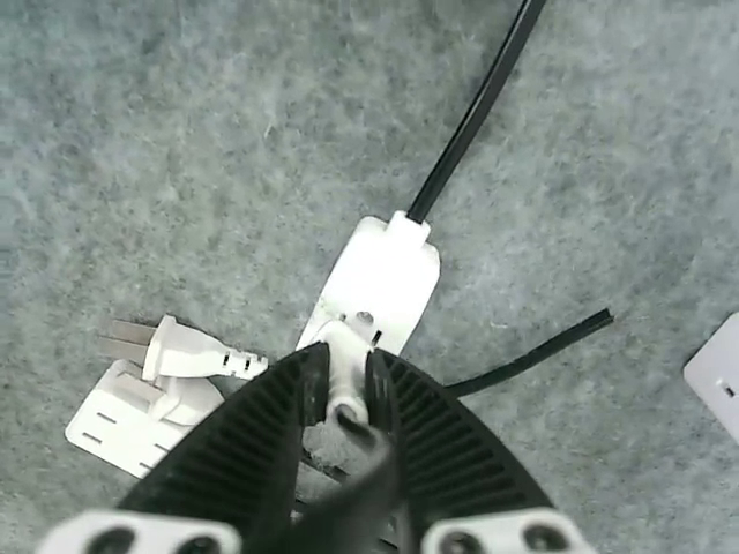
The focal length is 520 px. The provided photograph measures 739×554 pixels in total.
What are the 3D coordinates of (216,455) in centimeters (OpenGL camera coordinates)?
(-2.8, -3.1, -9.0)

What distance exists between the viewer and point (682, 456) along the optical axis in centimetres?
19.9

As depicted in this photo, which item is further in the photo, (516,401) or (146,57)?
(516,401)

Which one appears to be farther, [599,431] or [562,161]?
[599,431]

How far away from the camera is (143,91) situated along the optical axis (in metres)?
0.15

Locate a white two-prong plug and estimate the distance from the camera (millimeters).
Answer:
(343,398), 125 millimeters

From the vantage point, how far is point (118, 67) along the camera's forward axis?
0.14 meters

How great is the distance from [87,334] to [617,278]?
0.591 feet

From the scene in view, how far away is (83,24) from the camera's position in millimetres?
139

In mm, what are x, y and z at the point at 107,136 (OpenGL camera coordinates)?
(-79, 41, -152)

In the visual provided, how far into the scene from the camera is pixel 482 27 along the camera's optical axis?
0.14 m

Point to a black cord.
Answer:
(473, 115)

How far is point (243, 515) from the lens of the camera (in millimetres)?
81

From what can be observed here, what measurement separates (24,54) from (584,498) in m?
0.24

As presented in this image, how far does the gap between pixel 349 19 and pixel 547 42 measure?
5.3cm

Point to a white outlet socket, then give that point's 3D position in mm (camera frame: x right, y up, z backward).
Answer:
(375, 278), at (-1, 0, -146)

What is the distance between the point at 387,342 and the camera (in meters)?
0.15

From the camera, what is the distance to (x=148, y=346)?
0.524 feet

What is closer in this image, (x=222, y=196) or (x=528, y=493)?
(x=528, y=493)

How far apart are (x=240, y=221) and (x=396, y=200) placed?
4.9 centimetres
